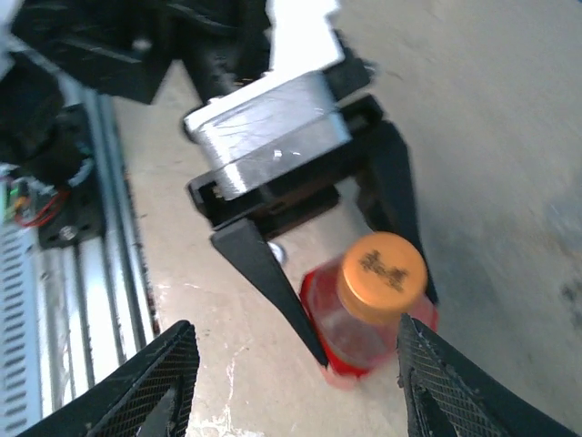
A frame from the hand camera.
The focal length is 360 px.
Input: How far into the scene is the bottle, counting from the camera? Tell me briefly.
Output: About 12.2 cm.
Input: check: width of the orange cap < 7 cm? Return a boolean.
Output: True
Input: how far is it the bottle at x=356, y=296 to the orange cap at x=383, y=278
Tell me briefly.
Output: ~1.2 cm
